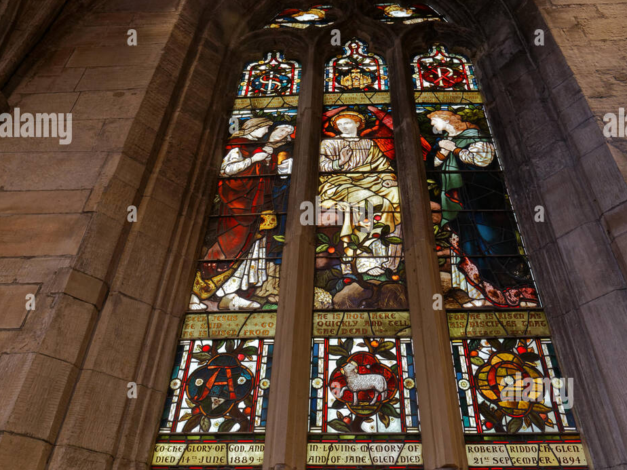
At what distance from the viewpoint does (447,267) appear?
3.96 meters

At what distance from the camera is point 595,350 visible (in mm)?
3285

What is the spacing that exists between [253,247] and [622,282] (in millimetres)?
2422

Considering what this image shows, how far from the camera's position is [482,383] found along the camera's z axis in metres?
3.35

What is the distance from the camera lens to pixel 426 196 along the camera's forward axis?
4.28 m

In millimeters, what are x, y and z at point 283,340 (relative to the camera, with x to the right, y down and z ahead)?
(-173, 627, 3445)

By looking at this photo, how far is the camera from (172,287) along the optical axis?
3827 mm

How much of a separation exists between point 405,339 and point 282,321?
0.77 meters

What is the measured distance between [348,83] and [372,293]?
251 centimetres

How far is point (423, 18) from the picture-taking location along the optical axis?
6183mm

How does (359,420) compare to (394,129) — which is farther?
(394,129)

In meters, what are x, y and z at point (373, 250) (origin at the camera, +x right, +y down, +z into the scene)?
(0.43, 0.11, 4.11)

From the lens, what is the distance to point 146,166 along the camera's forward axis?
413cm

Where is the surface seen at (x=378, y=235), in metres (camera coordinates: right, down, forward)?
(0.47, 0.00, 4.20)

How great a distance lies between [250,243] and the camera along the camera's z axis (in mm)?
4268

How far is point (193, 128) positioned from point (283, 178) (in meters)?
0.83

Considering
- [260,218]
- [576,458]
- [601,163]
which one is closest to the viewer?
[576,458]

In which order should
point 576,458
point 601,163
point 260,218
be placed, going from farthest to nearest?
point 260,218
point 601,163
point 576,458

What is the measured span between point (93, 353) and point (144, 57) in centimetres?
269

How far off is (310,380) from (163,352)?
903 millimetres

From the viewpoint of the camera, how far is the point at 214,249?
4.28 m

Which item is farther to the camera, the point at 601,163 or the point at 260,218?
the point at 260,218

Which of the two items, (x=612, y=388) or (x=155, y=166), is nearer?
(x=612, y=388)
